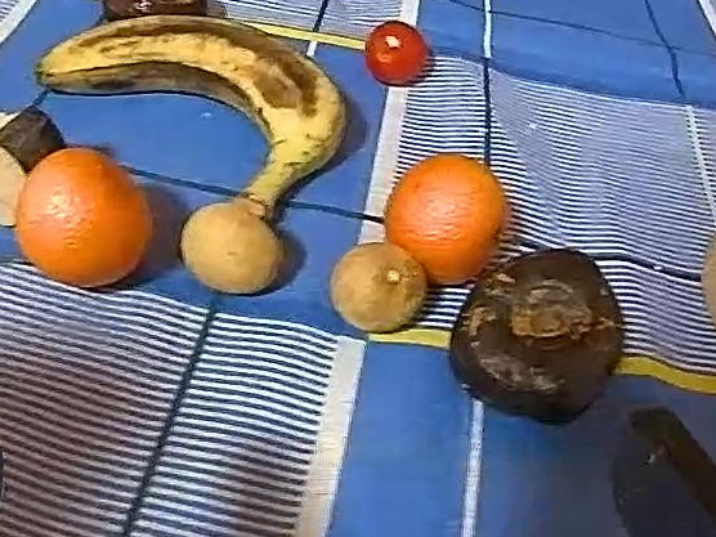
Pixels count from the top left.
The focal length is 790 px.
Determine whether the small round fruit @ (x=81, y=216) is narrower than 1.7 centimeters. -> no
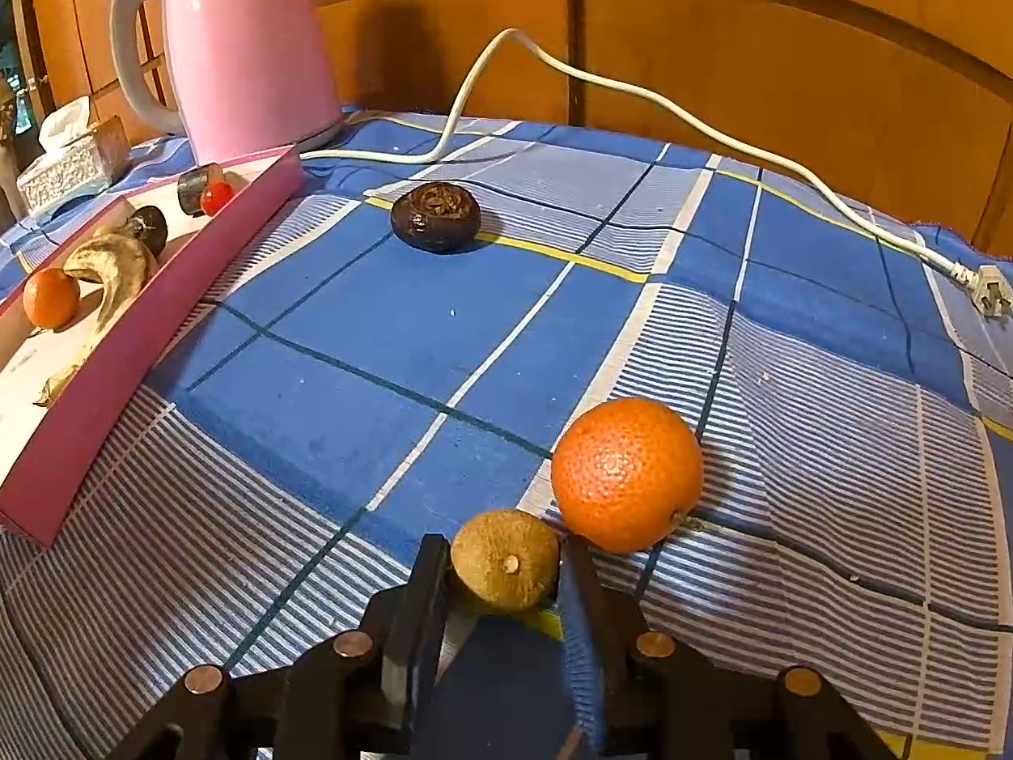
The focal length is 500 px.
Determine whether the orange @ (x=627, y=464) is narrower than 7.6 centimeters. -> yes
